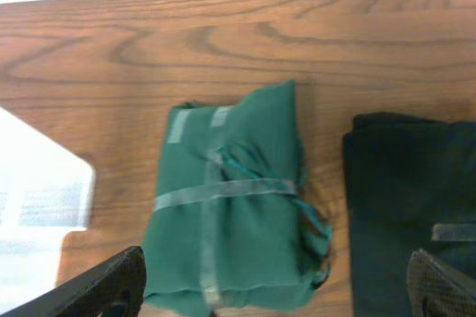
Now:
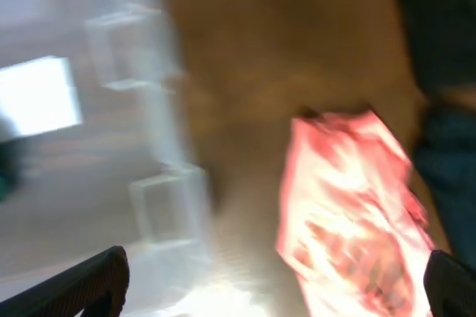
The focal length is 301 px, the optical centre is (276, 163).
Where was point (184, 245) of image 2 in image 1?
out of view
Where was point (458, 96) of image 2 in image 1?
out of view
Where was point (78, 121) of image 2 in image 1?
out of view
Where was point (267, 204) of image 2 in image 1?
out of view
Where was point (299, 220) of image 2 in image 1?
out of view
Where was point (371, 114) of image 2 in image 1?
out of view
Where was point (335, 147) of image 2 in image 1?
out of view
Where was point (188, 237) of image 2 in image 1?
out of view
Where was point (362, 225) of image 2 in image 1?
out of view
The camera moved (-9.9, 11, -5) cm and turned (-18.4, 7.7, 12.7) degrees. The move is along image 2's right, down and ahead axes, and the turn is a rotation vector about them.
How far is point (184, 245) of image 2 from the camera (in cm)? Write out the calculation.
Match in image 1: out of view, so can't triangulate
Estimated depth ≈ 31.6 cm
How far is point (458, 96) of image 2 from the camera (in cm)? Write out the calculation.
Match in image 1: out of view, so can't triangulate
Estimated depth ≈ 32.2 cm
